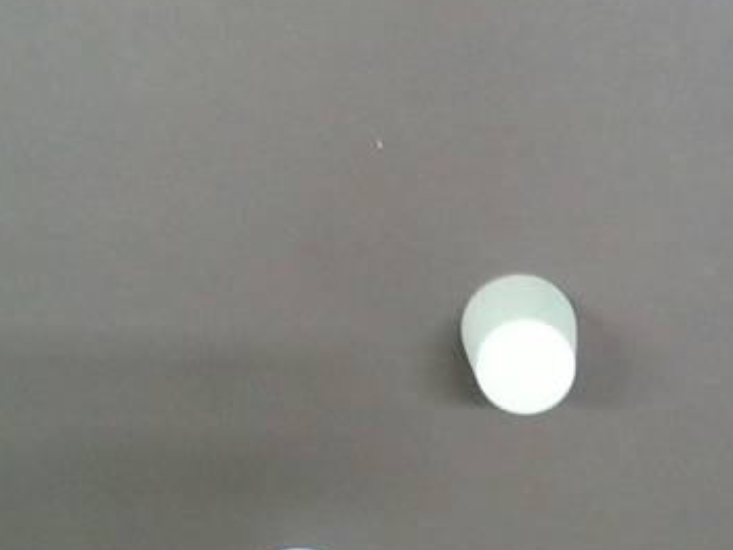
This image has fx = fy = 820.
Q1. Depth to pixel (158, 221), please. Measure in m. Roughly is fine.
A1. 0.55 m.

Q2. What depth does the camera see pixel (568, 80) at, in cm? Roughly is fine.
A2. 50 cm.

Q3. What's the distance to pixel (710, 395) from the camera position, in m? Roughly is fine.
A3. 0.53 m.

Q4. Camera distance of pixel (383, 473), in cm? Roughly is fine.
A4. 57 cm.

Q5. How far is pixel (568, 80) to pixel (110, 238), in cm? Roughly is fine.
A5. 31 cm.

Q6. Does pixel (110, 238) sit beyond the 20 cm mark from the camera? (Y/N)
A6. Y.

